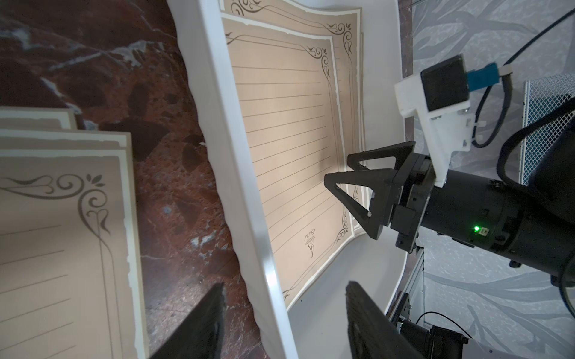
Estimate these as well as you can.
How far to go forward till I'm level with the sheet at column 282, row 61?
About 15.9 cm
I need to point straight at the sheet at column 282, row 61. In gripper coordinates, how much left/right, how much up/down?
Left by 0.3 cm, up by 9.5 cm
